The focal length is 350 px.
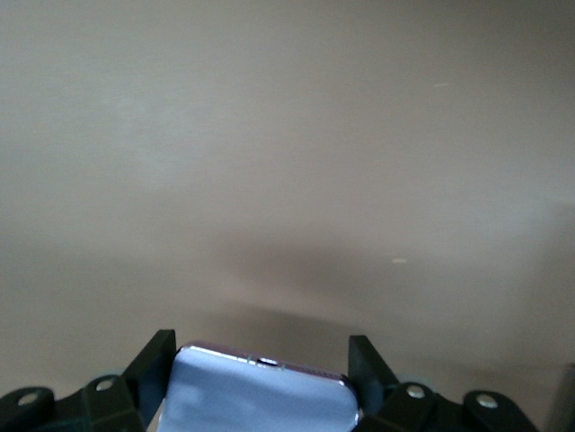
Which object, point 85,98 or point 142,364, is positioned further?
point 85,98

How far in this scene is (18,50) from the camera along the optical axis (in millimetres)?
241

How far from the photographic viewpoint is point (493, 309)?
0.280 meters

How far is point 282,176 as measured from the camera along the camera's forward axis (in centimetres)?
26.1

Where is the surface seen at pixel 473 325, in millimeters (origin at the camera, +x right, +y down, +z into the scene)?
(150, 88, 280)

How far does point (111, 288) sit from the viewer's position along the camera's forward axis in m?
0.258

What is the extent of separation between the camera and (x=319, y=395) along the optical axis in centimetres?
12.0

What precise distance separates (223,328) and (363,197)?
5.78 inches

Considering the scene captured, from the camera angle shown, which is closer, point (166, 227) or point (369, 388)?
point (369, 388)

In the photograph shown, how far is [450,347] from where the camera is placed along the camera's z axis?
0.280 meters

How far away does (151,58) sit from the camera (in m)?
0.248

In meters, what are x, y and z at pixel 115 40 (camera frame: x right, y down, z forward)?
(-0.124, -0.126, 0.245)

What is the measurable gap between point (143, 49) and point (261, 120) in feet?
0.320

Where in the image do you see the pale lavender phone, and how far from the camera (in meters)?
(260, 397), 0.120 meters

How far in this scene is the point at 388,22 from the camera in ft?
0.843

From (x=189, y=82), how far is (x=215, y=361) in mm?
201

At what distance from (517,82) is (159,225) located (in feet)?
0.970
